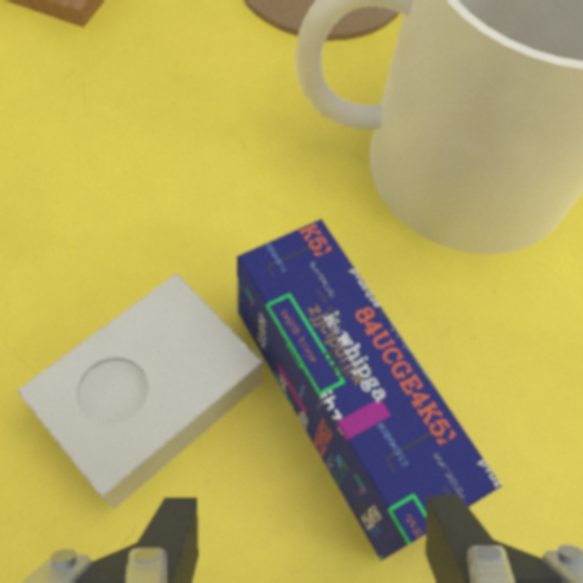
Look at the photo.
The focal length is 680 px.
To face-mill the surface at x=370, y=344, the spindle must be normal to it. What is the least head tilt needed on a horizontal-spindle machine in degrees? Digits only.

90

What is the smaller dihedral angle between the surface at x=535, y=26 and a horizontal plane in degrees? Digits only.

90

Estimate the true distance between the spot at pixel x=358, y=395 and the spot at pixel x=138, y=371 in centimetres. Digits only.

8

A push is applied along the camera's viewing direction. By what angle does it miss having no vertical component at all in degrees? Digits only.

62

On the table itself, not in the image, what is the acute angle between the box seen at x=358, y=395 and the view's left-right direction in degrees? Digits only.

61

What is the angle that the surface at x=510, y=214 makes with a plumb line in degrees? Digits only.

0

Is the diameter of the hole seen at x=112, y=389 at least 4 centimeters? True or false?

false

